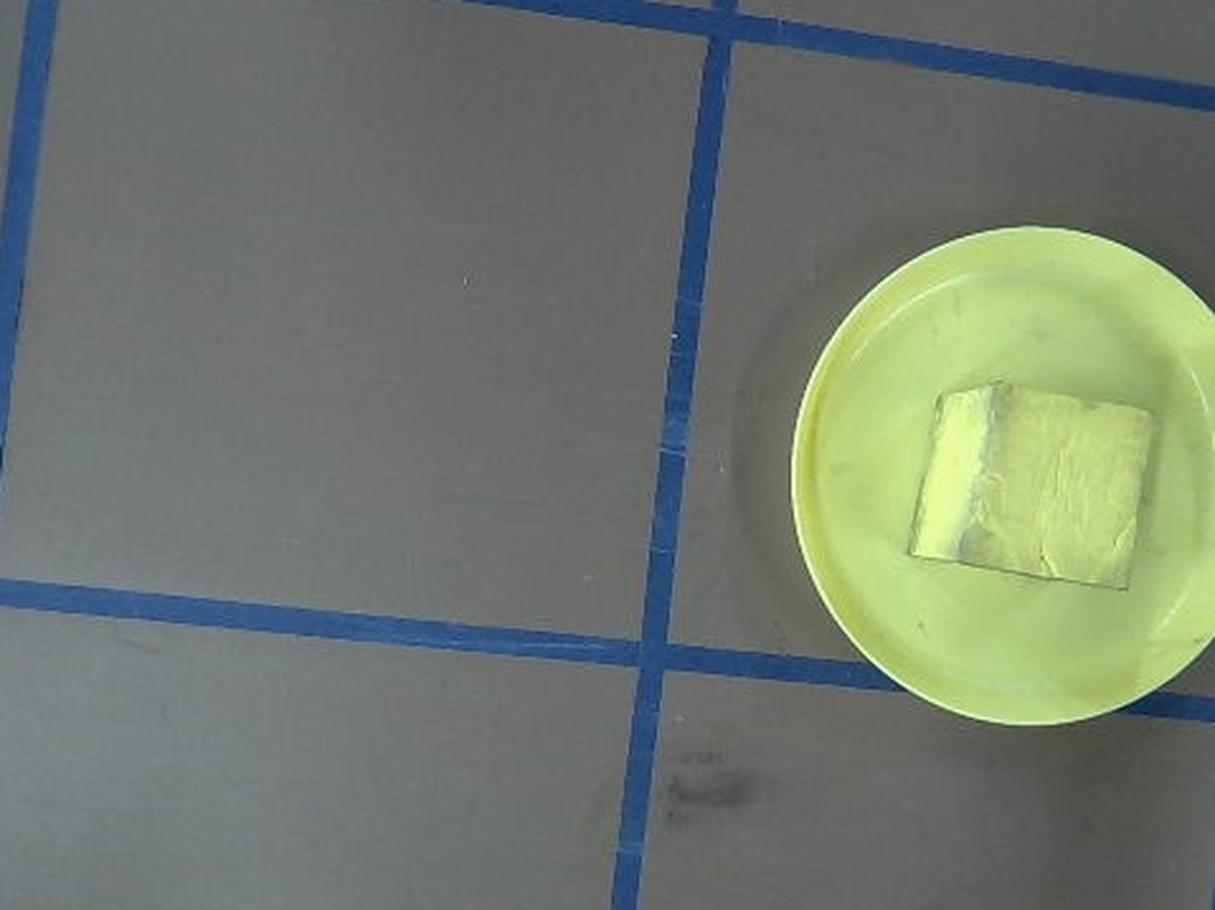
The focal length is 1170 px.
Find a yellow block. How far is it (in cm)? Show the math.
Position in the image: (1031, 487)
Edges: (925, 464), (1140, 502)
Apparent size = √((1140 − 925)² + (502 − 464)²) = 218 px
True size ≈ 7.6 cm
Distance from the camera = focal length × true size / apparent size = 1170 × 7.6 / 218 = 40.8 cm
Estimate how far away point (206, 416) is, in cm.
42.2
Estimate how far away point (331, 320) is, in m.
0.426
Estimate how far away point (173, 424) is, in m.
0.421
